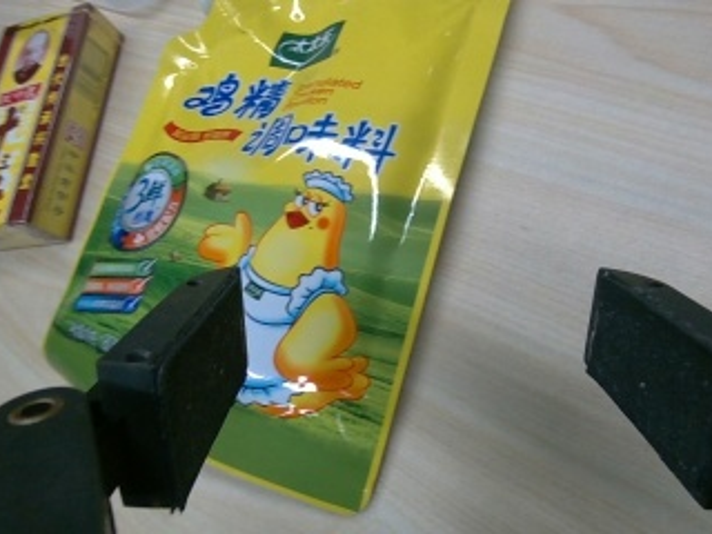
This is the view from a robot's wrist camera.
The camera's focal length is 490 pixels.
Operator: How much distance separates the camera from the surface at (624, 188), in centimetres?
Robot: Approximately 14.8cm
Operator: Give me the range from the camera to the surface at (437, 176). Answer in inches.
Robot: Approximately 6.3in
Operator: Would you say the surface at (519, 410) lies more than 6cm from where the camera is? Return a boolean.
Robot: True
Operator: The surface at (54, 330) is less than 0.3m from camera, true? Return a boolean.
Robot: True
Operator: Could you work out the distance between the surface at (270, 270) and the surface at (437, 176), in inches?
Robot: Approximately 2.5in
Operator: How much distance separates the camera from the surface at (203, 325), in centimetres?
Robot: Approximately 7.6cm
